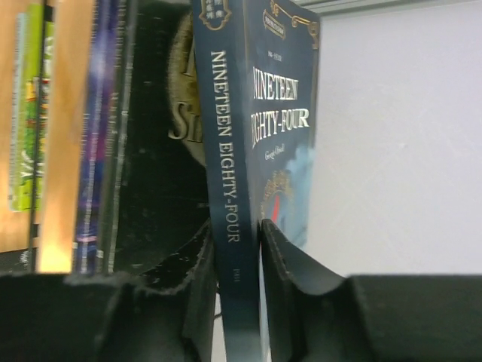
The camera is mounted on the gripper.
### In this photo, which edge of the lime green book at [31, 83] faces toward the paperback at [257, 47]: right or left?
Right.

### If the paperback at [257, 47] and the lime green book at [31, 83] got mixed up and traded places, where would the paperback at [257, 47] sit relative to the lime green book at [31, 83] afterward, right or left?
Left.

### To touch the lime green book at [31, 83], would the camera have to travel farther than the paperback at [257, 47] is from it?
Yes.

